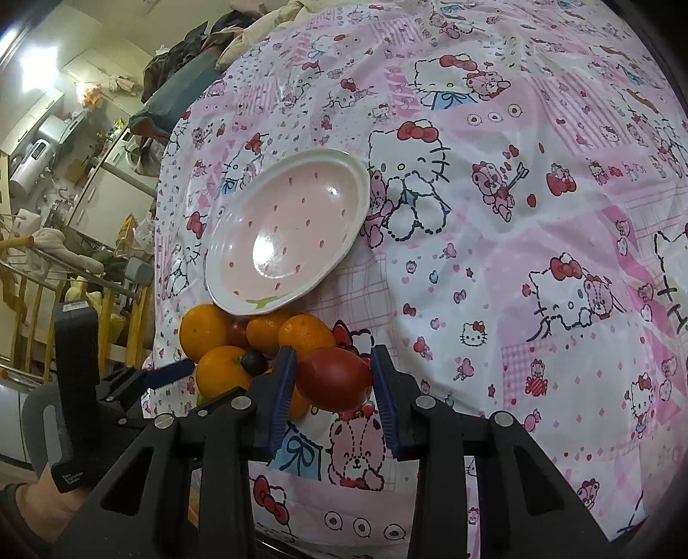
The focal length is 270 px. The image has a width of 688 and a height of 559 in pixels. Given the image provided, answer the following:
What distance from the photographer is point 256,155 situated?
0.352m

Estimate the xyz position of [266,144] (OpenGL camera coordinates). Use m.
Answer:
(-0.098, 0.208, -0.341)

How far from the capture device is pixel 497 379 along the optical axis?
123mm

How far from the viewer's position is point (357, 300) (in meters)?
0.197

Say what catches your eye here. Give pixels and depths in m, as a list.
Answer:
- cartoon-print bedsheet [516, 258]: 0.150 m
- red tomato [334, 379]: 0.108 m

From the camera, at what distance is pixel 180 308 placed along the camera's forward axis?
30.7cm

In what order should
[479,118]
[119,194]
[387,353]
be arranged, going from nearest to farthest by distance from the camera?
1. [387,353]
2. [479,118]
3. [119,194]

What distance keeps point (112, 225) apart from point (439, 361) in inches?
105.30

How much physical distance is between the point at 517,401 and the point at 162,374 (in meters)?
0.282

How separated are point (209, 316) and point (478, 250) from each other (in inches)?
9.62

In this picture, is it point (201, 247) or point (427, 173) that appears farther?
point (201, 247)

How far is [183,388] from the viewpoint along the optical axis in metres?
0.261

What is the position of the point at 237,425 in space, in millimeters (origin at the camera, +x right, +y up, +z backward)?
(-29, -41, -68)

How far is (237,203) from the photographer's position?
30.9 centimetres

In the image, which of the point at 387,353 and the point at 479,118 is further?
the point at 479,118

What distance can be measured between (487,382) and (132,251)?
2280 millimetres

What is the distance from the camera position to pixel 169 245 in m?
0.439

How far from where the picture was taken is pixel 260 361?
0.668 ft
